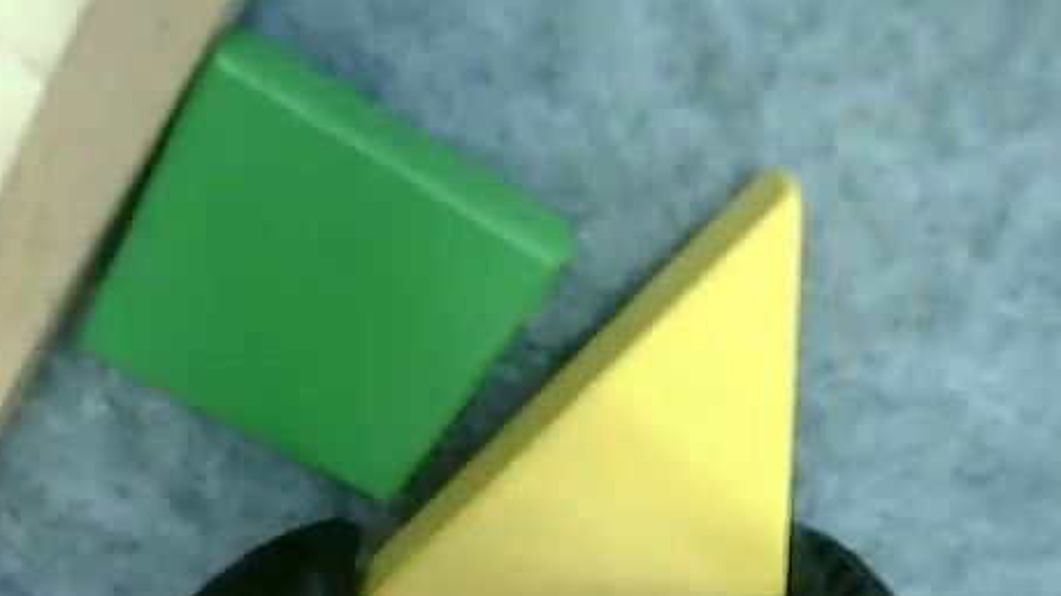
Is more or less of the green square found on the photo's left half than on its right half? More
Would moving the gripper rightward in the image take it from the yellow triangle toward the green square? No
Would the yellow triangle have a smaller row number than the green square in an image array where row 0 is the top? No
